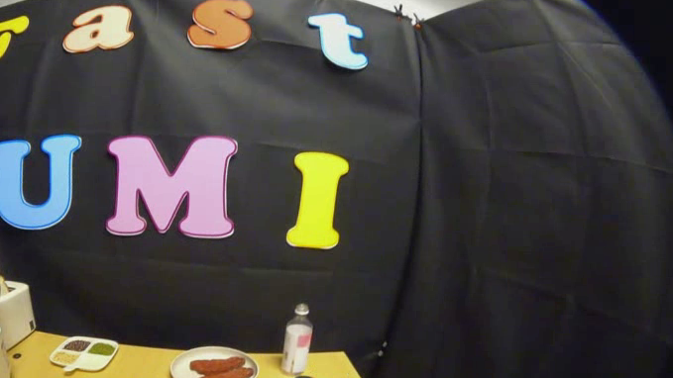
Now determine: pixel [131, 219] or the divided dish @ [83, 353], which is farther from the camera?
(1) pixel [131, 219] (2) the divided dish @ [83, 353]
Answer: (1)
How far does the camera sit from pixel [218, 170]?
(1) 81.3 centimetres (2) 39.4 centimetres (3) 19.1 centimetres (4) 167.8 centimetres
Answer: (1)
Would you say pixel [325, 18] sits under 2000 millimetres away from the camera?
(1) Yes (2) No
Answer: (1)
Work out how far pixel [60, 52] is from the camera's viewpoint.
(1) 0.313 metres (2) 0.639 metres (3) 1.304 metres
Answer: (2)
